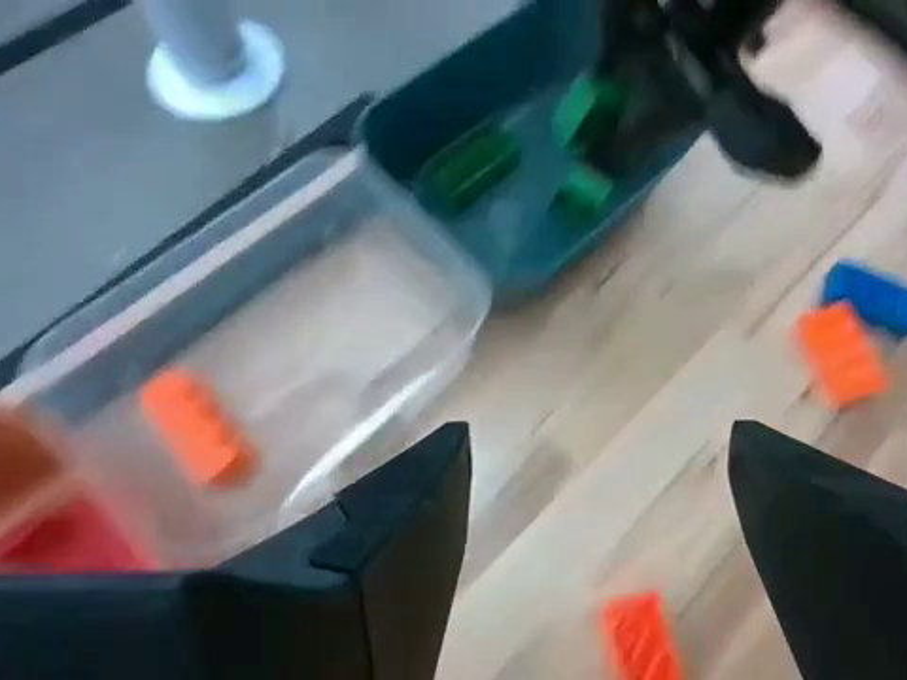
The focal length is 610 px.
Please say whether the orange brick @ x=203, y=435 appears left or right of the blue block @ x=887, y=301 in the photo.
left
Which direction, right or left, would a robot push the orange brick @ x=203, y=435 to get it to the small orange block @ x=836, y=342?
right
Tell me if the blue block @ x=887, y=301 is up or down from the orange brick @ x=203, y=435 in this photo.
up
